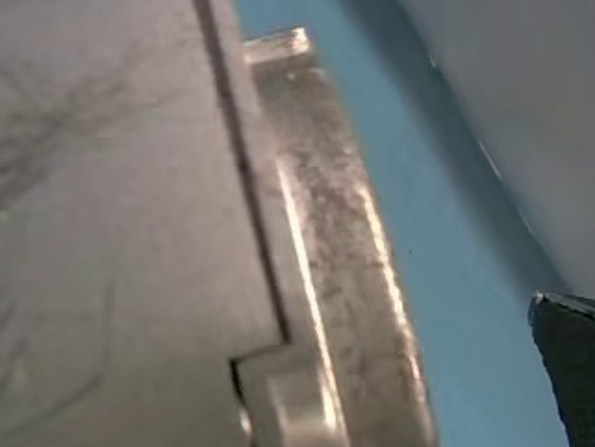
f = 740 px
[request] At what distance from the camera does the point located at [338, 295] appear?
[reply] 6.4 centimeters.
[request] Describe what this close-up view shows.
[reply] A flat, grey object with dark smudges and a rounded, shiny strip along its right edge fills the left and middle of the view. Beside it is a blue surface, with a plain grey area in the upper right. A dark, rough-edged shape pokes in at the lower right.
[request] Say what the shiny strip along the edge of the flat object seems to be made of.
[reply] Metal, by the look of it
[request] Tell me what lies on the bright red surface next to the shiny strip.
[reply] The surface next to the shiny strip is blue, not red.
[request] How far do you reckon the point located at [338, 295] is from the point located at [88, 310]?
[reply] 2.1 centimeters.
